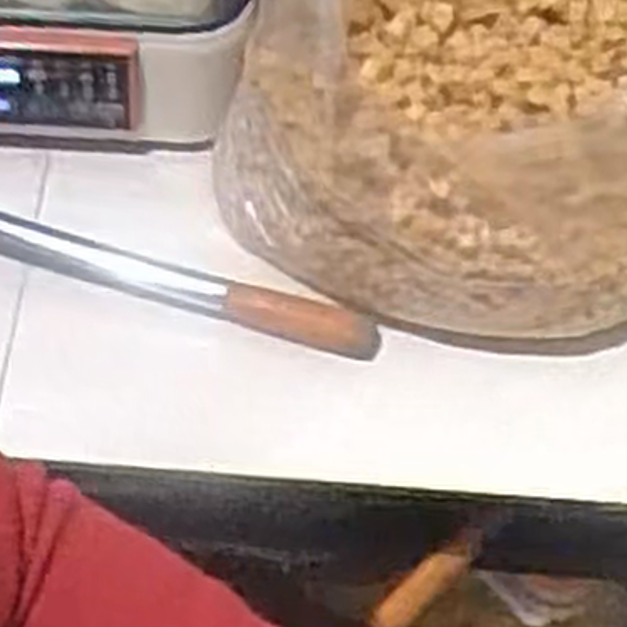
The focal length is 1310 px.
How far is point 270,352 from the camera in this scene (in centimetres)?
89.7

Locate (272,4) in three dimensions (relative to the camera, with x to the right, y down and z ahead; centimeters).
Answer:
(-2.7, -19.8, 86.6)

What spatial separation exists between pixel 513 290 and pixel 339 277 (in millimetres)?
117

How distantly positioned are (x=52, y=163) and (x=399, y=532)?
0.371 m

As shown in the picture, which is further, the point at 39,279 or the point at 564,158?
the point at 39,279

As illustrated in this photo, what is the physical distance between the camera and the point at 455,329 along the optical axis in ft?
2.880

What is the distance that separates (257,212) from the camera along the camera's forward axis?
917 mm

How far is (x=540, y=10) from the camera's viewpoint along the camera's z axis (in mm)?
868

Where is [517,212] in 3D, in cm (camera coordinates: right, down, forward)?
(12.1, -6.0, 80.3)

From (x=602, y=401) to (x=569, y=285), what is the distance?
0.092 metres

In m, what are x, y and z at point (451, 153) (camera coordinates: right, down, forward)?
(0.080, -0.093, 0.788)

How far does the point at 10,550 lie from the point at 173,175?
0.584 meters

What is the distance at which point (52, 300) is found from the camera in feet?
3.016

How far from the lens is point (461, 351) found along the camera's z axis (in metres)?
0.894

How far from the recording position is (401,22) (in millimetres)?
841

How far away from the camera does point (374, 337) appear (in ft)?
2.894

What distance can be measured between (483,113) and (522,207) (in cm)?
6.4

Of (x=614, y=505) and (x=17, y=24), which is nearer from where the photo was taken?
(x=614, y=505)

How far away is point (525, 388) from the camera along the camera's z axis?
2.896ft

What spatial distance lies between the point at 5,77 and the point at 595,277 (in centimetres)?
43.3

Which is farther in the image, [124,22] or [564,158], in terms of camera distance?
[124,22]
